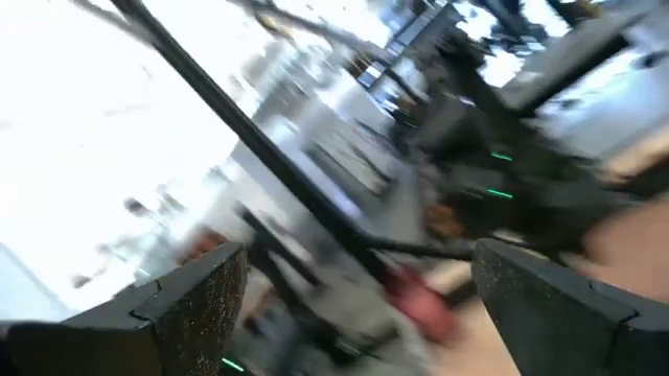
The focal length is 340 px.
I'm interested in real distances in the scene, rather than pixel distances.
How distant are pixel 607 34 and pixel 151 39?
1119mm

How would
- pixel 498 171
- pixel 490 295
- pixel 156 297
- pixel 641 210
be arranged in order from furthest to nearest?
pixel 641 210
pixel 498 171
pixel 490 295
pixel 156 297

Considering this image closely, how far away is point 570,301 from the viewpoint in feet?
0.218

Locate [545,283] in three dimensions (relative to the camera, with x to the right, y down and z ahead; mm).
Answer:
(47, 20, 73)

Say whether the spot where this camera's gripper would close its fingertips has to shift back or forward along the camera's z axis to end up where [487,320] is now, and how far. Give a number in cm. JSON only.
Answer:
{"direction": "forward", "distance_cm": 49.0}

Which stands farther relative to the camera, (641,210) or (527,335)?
(641,210)

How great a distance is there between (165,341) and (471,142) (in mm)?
414

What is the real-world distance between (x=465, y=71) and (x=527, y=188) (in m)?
0.250

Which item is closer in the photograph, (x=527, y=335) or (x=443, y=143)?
(x=527, y=335)

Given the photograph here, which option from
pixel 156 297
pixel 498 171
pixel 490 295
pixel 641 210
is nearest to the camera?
pixel 156 297

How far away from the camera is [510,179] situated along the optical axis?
1.331ft

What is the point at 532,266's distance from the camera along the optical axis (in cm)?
8.0

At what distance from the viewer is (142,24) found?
628 mm

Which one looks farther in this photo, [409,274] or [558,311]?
[409,274]

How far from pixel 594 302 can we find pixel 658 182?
668 millimetres

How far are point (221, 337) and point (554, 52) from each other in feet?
4.755

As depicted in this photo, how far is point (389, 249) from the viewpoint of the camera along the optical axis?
0.679m

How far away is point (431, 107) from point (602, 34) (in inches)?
31.92

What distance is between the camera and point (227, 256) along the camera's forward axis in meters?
0.088

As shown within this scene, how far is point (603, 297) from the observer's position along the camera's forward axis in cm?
6.4

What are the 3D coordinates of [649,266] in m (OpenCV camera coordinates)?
(0.427, 0.102, 0.446)

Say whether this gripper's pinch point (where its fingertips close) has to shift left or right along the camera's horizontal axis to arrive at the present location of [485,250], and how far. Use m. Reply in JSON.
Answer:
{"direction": "right", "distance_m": 0.034}

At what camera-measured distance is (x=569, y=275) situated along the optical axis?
2.94 inches

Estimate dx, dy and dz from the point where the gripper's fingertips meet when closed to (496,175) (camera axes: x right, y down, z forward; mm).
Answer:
(182, -36, 283)

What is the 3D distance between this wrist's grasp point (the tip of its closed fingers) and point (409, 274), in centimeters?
57.6

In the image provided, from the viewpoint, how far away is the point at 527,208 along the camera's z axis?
418mm

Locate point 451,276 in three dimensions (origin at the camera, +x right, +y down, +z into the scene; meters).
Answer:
(0.283, 0.204, 0.795)
